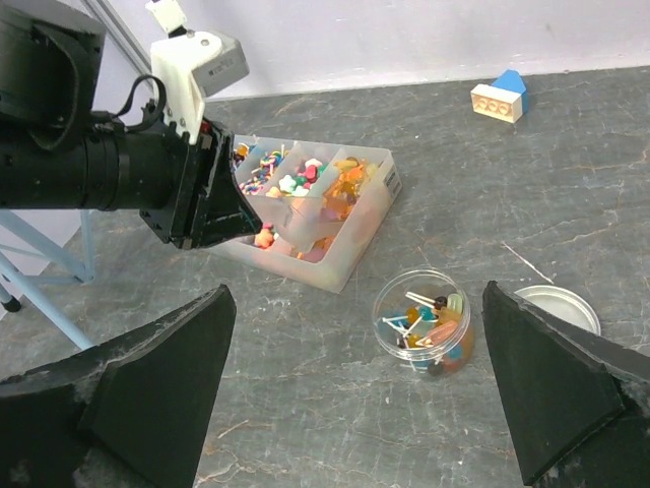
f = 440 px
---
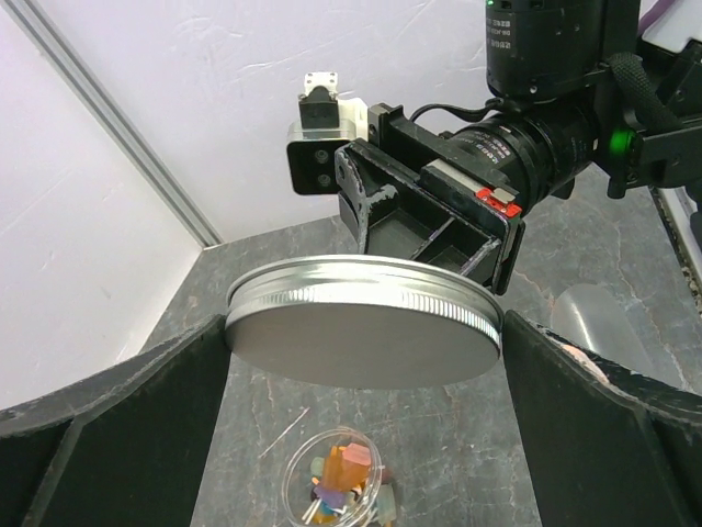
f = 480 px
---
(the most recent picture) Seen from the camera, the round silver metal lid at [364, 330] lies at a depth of 12.8 cm.
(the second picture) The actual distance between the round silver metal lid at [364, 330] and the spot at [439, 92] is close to 57.1 cm.
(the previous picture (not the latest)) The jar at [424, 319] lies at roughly 39.7 cm from the camera.
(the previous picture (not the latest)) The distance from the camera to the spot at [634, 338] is 33.3 cm.
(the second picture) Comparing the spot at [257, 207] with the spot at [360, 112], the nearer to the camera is the spot at [360, 112].
